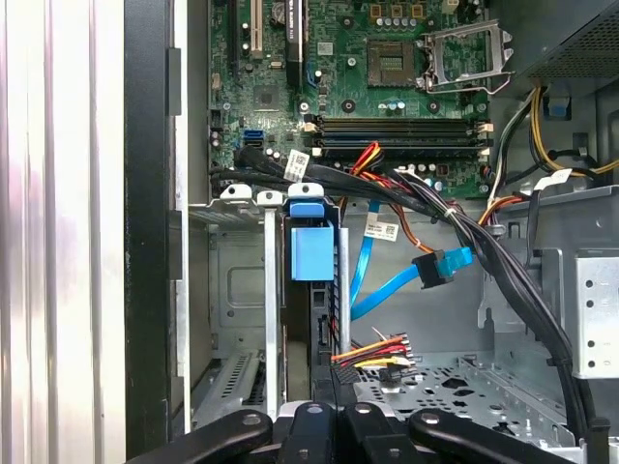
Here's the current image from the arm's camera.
What's the camera depth reading for the spot at pixel column 91, row 193? Give it in inches. 13
Could you estimate how much farther the spot at pixel column 585, row 41 is from the camera than the spot at pixel column 277, row 430? Give it in inches. 6
From where this photo was taken, how far away is the spot at pixel column 45, row 255? Give it in inches. 13
